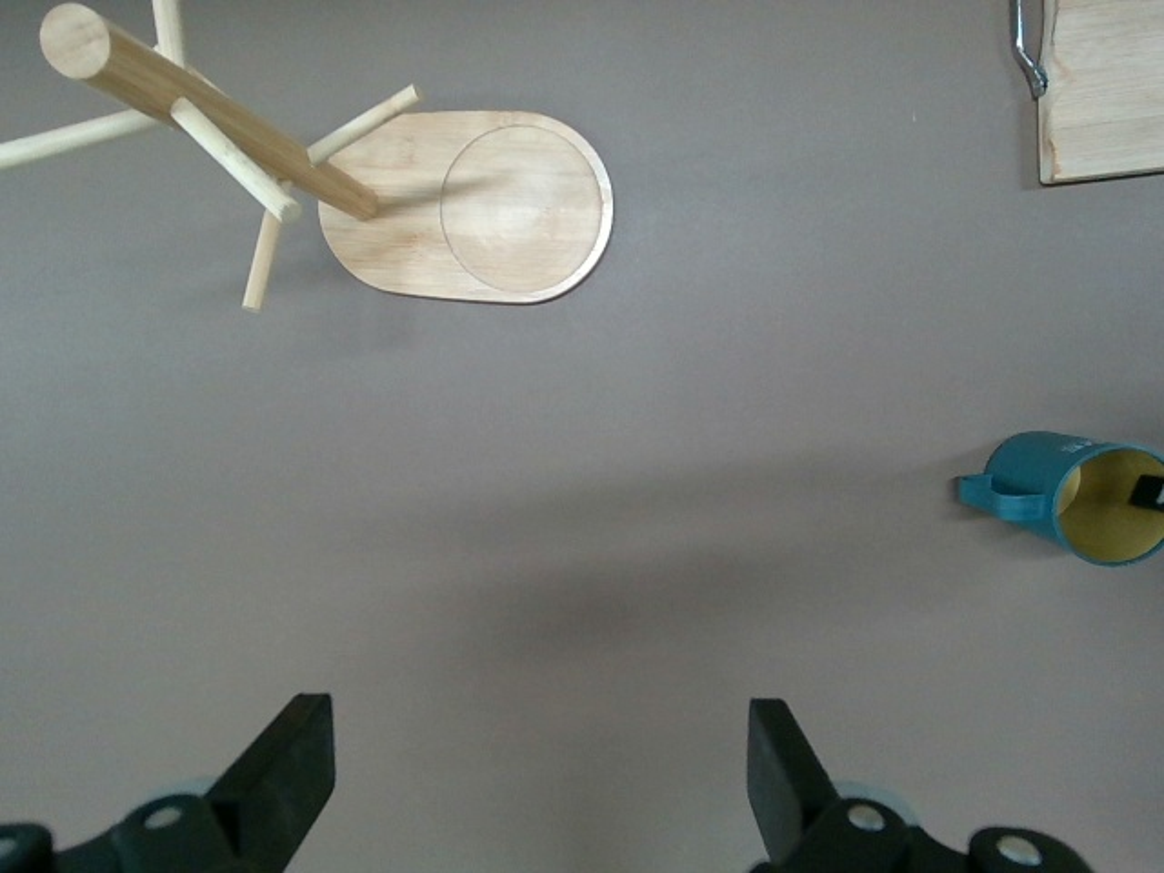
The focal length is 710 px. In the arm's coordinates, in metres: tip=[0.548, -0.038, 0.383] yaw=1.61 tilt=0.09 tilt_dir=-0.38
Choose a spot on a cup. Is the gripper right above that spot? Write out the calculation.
Cup: pixel (1044, 491)
Spot straight below the gripper: (593, 437)
Offset right in the image ~ 0.301 m
Offset up in the image ~ -0.028 m
Image right, in the arm's axes = (cos(yaw), sin(yaw)) = (cos(1.61), sin(1.61)) = (-0.039, 0.999)
Image up, in the arm's axes = (-sin(yaw), cos(yaw)) = (-0.999, -0.039)
Move = offset right * image right + offset up * image up = 0.301 * (-0.039, 0.999) + (-0.028) * (-0.999, -0.039) = (0.016, 0.302) m
New position = tip + move = (0.548, -0.038) + (0.016, 0.302) = (0.564, 0.264) m
Length of the move = sqrt(0.016**2 + 0.302**2) = 0.302 m
Lined up (within 0.02 m)? 0.302 >= 0.02, so no
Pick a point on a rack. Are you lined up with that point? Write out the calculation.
Rack: pixel (464, 200)
Spot straight below the gripper: (593, 437)
Offset right in the image ~ -0.091 m
Offset up in the image ~ 0.179 m
Image right, in the arm's axes = (cos(yaw), sin(yaw)) = (cos(1.61), sin(1.61)) = (-0.039, 0.999)
Image up, in the arm's axes = (-sin(yaw), cos(yaw)) = (-0.999, -0.039)
Move = offset right * image right + offset up * image up = -0.091 * (-0.039, 0.999) + 0.179 * (-0.999, -0.039) = (-0.175, -0.098) m
New position = tip + move = (0.548, -0.038) + (-0.175, -0.098) = (0.373, -0.136) m
Length of the move = sqrt((-0.175)**2 + (-0.098)**2) = 0.201 m
Lined up (within 0.02 m)? 0.201 >= 0.02, so no
